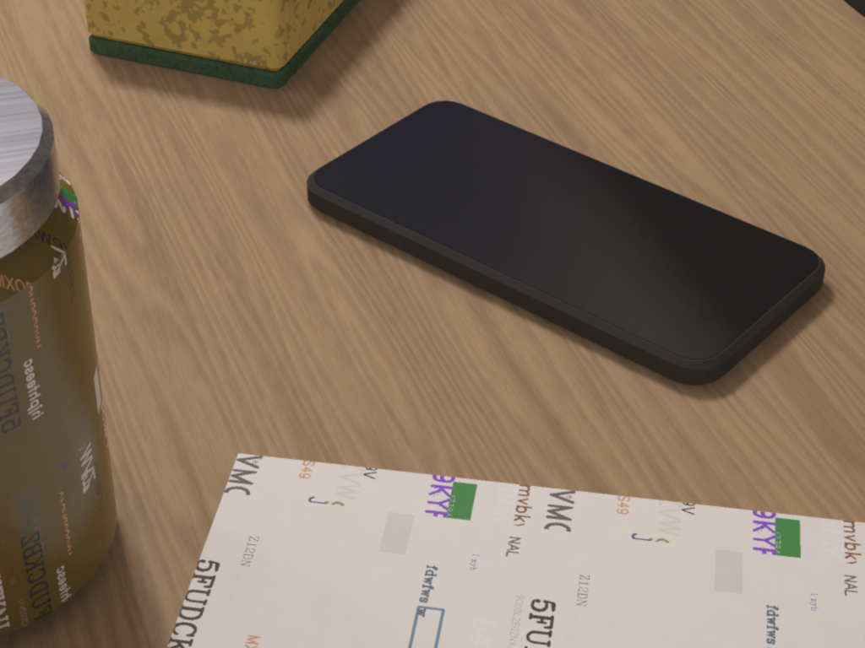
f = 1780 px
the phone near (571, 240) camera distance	49.4 cm
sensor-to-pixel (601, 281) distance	47.8 cm
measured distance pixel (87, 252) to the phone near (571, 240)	13.6 cm
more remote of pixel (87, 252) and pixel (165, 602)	pixel (87, 252)
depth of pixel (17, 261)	33.7 cm
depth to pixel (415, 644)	38.3 cm
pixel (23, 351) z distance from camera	34.2 cm
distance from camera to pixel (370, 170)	52.2 cm
